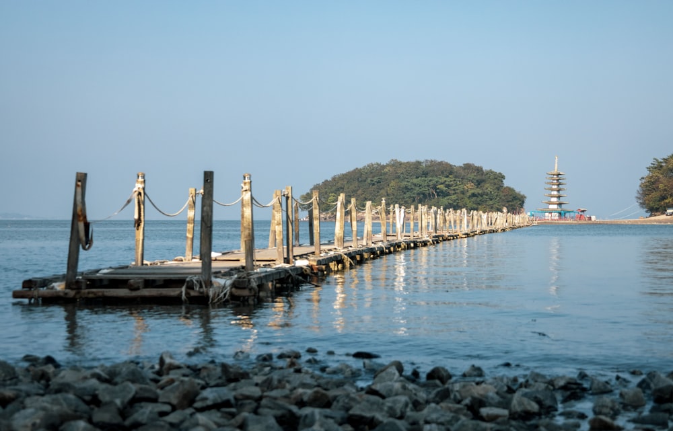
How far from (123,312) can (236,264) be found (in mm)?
5263

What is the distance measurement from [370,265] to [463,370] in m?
20.3

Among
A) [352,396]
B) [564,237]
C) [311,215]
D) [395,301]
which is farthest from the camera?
[564,237]

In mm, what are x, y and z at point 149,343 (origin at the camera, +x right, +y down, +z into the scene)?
(-2965, 2033, 11984)

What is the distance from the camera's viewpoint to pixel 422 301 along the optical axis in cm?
1808

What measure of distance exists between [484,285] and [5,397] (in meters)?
16.7

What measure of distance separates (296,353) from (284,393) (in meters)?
2.88

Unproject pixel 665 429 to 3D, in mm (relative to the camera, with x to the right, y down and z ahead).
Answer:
(3151, 2053, 7246)

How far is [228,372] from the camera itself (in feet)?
28.6

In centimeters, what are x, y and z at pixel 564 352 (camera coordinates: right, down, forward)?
(341, 205, 1131)

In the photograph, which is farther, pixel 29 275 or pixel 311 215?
pixel 311 215

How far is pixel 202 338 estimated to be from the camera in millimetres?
12430

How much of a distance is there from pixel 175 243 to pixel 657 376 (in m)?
63.1

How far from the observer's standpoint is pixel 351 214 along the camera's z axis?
108ft

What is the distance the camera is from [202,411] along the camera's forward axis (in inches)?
282

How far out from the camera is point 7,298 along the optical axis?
19.3 metres

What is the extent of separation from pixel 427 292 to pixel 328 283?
3527 millimetres

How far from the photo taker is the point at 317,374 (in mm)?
9133

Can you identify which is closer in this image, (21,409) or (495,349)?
(21,409)

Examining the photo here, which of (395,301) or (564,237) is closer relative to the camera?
(395,301)

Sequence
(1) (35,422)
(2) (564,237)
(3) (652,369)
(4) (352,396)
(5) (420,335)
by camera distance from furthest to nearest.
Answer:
(2) (564,237) → (5) (420,335) → (3) (652,369) → (4) (352,396) → (1) (35,422)

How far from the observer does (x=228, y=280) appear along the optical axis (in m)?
16.0

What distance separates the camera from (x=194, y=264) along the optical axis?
2000cm
